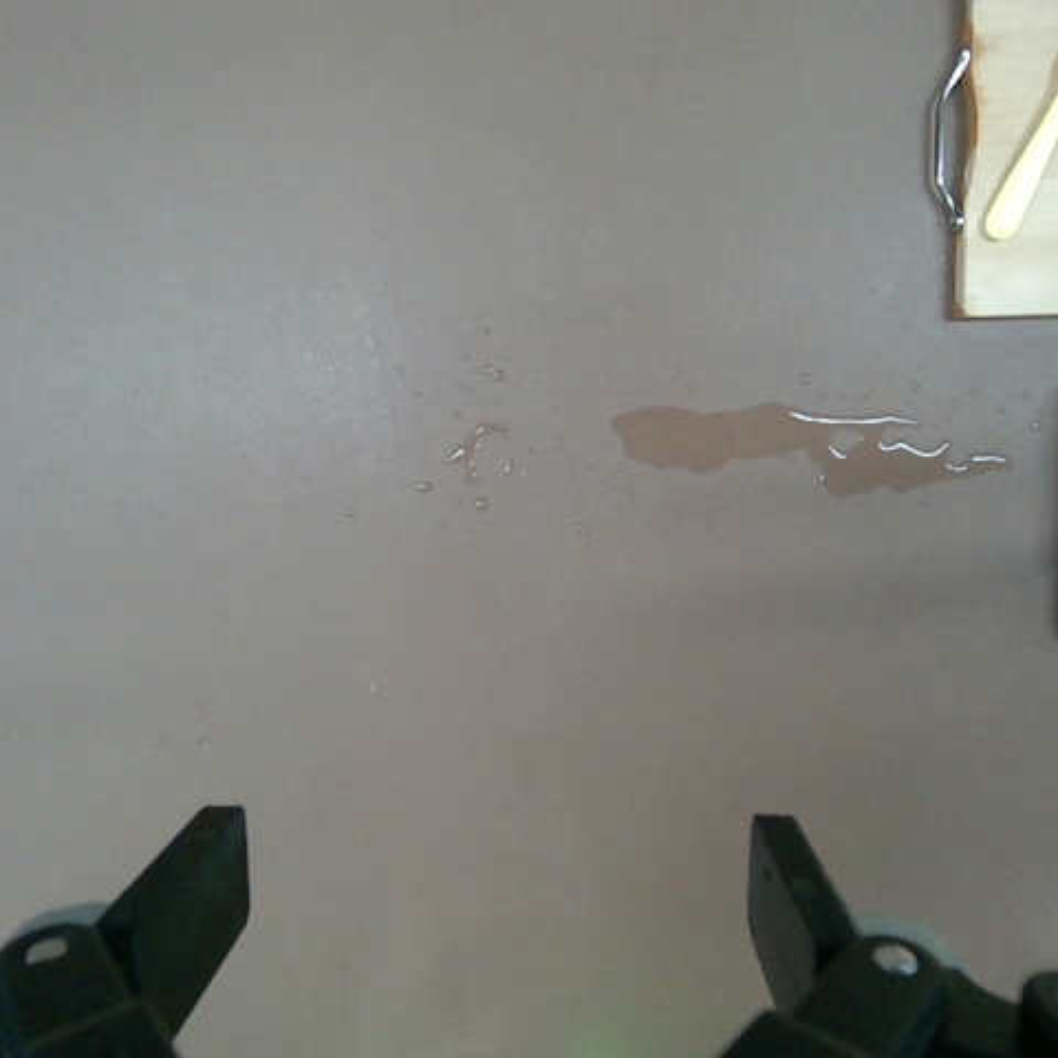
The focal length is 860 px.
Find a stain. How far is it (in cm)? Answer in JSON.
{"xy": [858, 452], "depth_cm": 61.7}
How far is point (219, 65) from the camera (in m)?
0.572
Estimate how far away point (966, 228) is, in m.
0.583
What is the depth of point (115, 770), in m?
0.654
